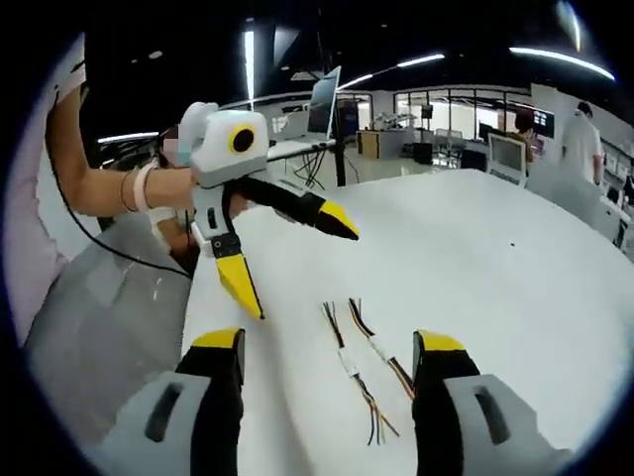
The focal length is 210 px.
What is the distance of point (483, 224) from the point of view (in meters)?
0.379

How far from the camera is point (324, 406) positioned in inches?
5.88

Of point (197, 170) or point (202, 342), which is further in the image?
point (197, 170)

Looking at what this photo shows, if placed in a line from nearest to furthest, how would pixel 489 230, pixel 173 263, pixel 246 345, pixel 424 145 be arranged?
pixel 246 345, pixel 173 263, pixel 489 230, pixel 424 145

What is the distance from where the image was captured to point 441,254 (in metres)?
0.315

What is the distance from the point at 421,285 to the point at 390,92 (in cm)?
703.3

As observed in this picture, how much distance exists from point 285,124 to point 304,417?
244.79 inches

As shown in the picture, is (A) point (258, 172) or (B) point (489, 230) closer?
(A) point (258, 172)

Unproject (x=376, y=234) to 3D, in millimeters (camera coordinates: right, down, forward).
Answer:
(103, -15, 393)

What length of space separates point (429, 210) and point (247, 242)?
430 millimetres

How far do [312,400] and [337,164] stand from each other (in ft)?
2.563

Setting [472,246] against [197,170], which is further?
[472,246]

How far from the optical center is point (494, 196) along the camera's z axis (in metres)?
0.518

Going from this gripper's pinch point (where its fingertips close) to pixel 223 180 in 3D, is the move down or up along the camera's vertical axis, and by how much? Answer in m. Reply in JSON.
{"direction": "up", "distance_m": 0.115}

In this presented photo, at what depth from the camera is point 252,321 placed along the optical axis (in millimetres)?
246

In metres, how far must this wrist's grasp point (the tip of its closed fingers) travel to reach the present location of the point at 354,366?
0.091

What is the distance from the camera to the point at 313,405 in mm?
151

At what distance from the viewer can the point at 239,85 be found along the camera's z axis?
379.7 centimetres

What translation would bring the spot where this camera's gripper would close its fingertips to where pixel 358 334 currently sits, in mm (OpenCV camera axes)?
(28, 48, 88)

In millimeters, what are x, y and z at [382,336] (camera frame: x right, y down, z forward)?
(66, 104, 209)

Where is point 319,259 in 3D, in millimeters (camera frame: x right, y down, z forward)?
(-6, 28, 347)

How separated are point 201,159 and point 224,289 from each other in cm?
22.0

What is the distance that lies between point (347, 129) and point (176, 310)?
5.996 metres

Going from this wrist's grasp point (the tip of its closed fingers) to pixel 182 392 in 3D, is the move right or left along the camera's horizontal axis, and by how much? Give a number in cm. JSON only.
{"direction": "left", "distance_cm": 6.2}

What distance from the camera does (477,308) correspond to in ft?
0.678

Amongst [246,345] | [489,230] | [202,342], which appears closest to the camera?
[202,342]

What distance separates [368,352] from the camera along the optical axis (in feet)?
0.639
